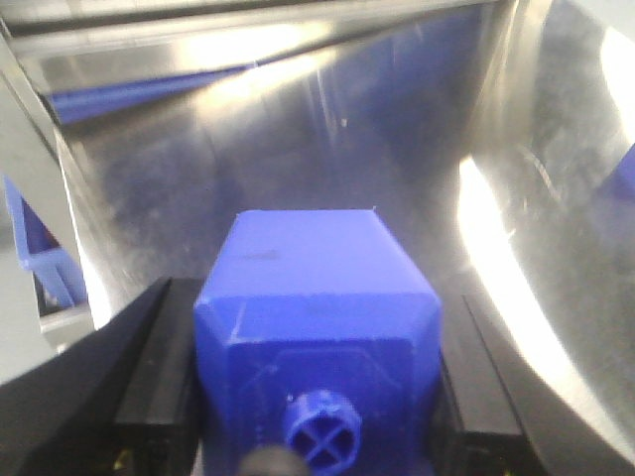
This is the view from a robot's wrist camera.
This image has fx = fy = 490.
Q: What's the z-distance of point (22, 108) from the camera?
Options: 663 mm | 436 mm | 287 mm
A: 436 mm
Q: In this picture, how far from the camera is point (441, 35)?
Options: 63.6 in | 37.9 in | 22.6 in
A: 22.6 in
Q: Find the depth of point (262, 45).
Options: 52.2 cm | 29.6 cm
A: 52.2 cm
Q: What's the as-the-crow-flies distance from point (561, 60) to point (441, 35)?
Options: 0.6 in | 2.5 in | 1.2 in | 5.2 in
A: 5.2 in
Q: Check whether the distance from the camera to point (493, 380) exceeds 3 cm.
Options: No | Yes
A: Yes
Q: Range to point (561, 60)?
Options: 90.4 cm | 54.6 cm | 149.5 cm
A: 54.6 cm
